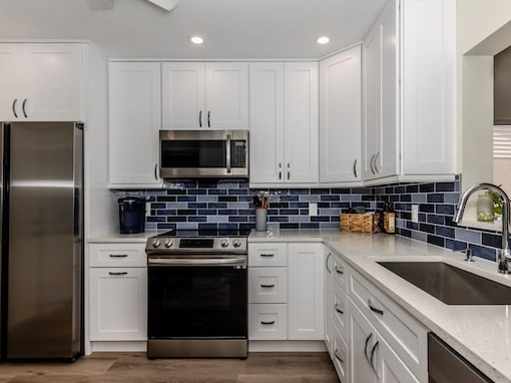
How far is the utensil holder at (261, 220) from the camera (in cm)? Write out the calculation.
Opposite edges: (261, 207), (261, 231)
Actual size ≈ 21.2 cm
Size in pixels = 231 − 207 = 24 px
Focal length ≈ 330 px
Depth = focal length × actual size / size in pixels = 330 × 21.2 / 24 = 291.5 cm
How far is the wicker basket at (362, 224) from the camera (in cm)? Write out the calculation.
Opposite edges: (339, 222), (379, 222)
Actual size ≈ 33.8 cm
Size in pixels = 379 − 339 = 40 px
Depth = focal length × actual size / size in pixels = 330 × 33.8 / 40 = 278.8 cm
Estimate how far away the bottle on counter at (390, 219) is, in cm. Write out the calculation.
Opposite edges: (389, 201), (388, 234)
Actual size ≈ 27.0 cm
Size in pixels = √((389 − 388)² + (234 − 201)²) = 33 px
Depth = focal length × actual size / size in pixels = 330 × 27.0 / 33 = 270.0 cm
